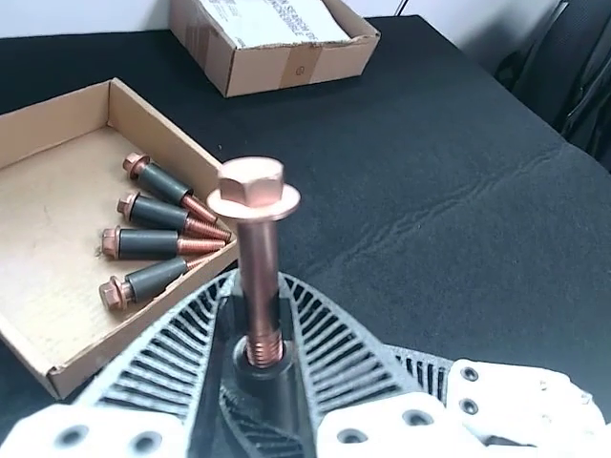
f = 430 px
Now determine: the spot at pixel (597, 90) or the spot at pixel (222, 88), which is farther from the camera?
Checking the spot at pixel (597, 90) against the spot at pixel (222, 88), the farther from the camera turns out to be the spot at pixel (597, 90).
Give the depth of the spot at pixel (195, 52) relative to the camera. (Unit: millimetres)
Looking through the camera, the spot at pixel (195, 52) is about 408 mm away.
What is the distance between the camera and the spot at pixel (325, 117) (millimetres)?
The estimated depth of the spot at pixel (325, 117) from the camera is 444 mm.
